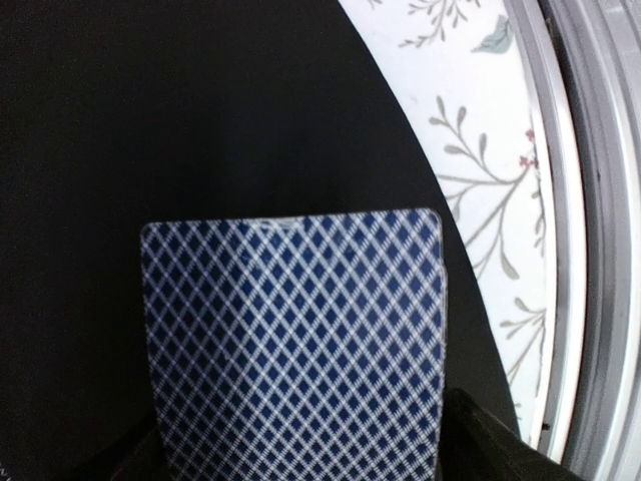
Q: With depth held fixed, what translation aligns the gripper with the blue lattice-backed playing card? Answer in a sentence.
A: To point right at the blue lattice-backed playing card, I need to shift 0.4 centimetres left and 4.2 centimetres up.
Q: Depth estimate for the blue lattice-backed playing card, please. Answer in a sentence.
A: Seen from the camera, the blue lattice-backed playing card lies at a depth of 6.2 centimetres.
